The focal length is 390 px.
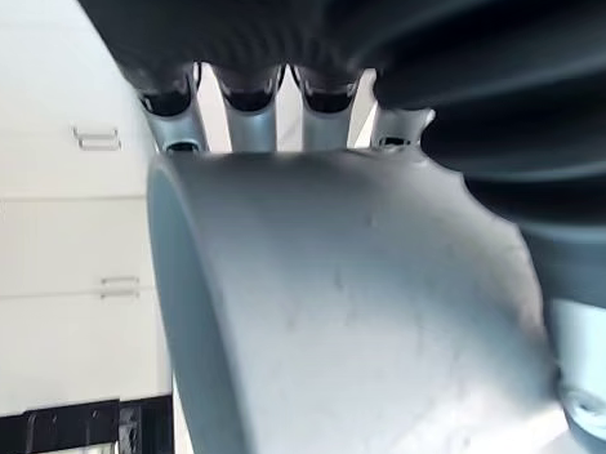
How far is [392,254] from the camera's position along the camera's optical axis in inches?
2.96

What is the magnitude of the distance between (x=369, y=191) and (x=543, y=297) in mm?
39

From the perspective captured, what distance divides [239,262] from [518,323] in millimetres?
56

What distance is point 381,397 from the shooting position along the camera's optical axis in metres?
0.064

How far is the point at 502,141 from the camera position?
5.4cm

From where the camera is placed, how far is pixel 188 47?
77mm

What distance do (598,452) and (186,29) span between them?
0.112m

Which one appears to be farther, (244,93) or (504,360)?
(244,93)

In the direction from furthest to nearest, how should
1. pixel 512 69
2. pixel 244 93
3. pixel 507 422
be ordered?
pixel 244 93 > pixel 507 422 > pixel 512 69

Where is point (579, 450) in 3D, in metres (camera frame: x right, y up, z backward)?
(0.055, -0.044, -0.074)

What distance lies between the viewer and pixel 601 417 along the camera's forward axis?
70 mm

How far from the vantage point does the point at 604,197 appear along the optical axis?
0.051 m

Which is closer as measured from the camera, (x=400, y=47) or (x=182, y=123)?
(x=400, y=47)

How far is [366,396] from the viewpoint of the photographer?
64mm

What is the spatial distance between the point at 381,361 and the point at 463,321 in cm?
1.9

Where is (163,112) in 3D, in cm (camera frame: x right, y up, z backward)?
(-4.3, 3.5, -12.2)

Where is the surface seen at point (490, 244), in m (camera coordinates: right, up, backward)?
(0.041, -0.004, -0.082)

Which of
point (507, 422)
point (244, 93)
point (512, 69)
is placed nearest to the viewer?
point (512, 69)

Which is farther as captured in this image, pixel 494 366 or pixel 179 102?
pixel 179 102

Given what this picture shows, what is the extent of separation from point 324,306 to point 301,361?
0.010m

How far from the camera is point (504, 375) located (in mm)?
71

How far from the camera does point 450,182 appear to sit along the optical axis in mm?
90
